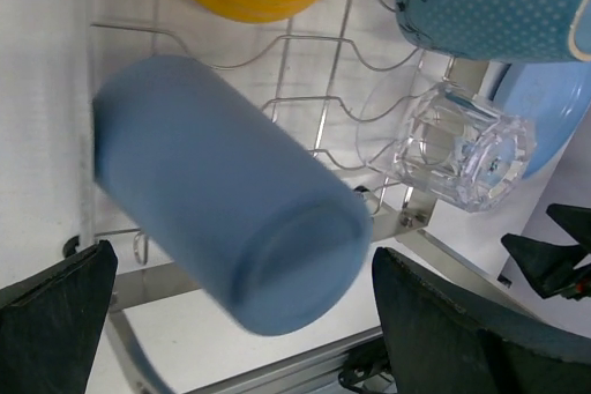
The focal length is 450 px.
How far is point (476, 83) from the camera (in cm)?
36.0
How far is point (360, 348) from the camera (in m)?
0.61
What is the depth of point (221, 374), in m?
0.47
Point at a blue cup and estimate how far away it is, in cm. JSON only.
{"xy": [260, 223], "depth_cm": 13.8}
